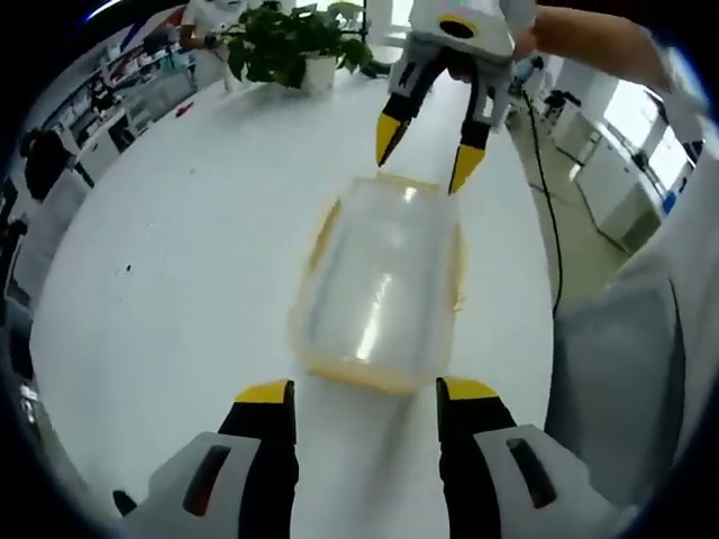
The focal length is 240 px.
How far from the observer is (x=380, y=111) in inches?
17.41

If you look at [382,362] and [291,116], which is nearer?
[382,362]

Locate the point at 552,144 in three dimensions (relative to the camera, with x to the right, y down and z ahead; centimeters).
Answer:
(269.5, -181.7, 226.8)

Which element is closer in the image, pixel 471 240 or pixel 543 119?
pixel 471 240

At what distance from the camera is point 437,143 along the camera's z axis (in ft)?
1.273

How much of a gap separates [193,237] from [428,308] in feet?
1.007

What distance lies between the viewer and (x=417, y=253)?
0.867 feet

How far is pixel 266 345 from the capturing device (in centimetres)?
20.5

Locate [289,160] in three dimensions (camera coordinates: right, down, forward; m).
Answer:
(-0.121, -0.175, 0.337)

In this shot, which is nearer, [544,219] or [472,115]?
[472,115]

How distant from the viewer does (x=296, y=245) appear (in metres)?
0.260

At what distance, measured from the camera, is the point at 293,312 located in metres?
0.223

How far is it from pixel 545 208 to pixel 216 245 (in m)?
2.188

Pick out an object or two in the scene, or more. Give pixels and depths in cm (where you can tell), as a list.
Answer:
- long white table [169,258]: 24.1 cm
- black cable [545,191]

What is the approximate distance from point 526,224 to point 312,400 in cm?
37.1

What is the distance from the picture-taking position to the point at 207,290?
226 mm

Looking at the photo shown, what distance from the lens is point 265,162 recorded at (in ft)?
1.097

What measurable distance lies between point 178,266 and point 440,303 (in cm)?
32.0
